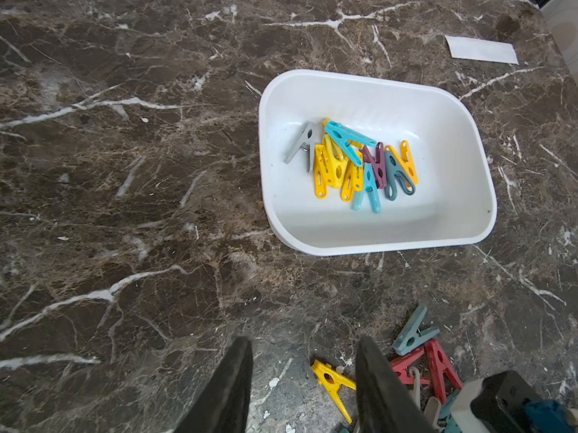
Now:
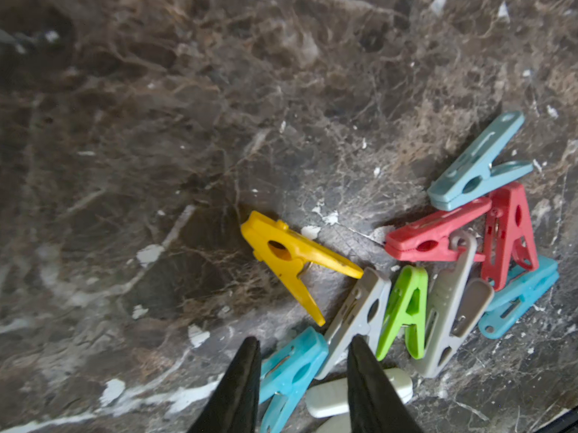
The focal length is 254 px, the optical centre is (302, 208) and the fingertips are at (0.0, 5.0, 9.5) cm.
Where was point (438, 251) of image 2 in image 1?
[402, 377]
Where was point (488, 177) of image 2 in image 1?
[418, 337]
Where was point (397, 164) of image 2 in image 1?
[375, 332]
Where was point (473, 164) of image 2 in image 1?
[408, 331]
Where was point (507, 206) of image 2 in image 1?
[433, 352]
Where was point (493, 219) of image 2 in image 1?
[430, 359]
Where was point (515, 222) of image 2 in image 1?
[439, 360]
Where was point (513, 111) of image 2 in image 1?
[424, 303]
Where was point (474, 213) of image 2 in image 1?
[416, 356]
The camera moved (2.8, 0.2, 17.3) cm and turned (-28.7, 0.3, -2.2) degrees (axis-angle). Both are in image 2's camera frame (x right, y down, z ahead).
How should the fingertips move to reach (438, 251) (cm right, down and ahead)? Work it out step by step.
Match in image 1: (402, 377)
Lens distortion: small
With the camera's turn undone = (402, 377) rotated by (28.7, -0.3, 2.2) degrees = (381, 233)
Shift in x = 381 − 438 = -57 px
Pixels from centre = 381 − 302 = 79 px
Depth = (focal length × move right − pixels from centre × move ahead) ÷ shift = (254 × 2.8 − 79 × 17.3) ÷ (-57) = (711.2 − 1366.7) ÷ (-57) = -655.5 ÷ (-57) = 11.5 cm
Right of the camera = (x − centre x) × depth ÷ focal length = (438 − 302) × 11.5 ÷ 254 = 6.2 cm
Down from the camera = (y − centre y) × depth ÷ focal length = (251 − 208) × 11.5 ÷ 254 = 1.9 cm
From the fingertips = (right, down, depth) − fingertips = (6.2, 1.9, 11.5) − (0.0, 5.0, 9.5) = (6.2, -3.1, 2.0) cm
Would the fingertips close on that exact spot? no
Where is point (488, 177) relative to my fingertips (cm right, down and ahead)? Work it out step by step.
Match in image 1: (418, 337)
Lens distortion: small
With the camera's turn undone = (418, 337) rotated by (28.7, -0.3, 2.2) degrees = (401, 204)
Shift in x = 401 − 488 = -87 px
Pixels from centre = 401 − 302 = 99 px
Depth = (focal length × move right − pixels from centre × move ahead) ÷ shift = (254 × 2.8 − 99 × 17.3) ÷ (-87) = (711.2 − 1712.7) ÷ (-87) = -1001.5 ÷ (-87) = 11.5 cm
Right of the camera = (x − centre x) × depth ÷ focal length = (488 − 302) × 11.5 ÷ 254 = 8.4 cm
Down from the camera = (y − centre y) × depth ÷ focal length = (177 − 208) × 11.5 ÷ 254 = -1.4 cm
From the fingertips = (right, down, depth) − fingertips = (8.4, -1.4, 11.5) − (0.0, 5.0, 9.5) = (8.4, -6.4, 2.0) cm
Would the fingertips close on that exact spot? no
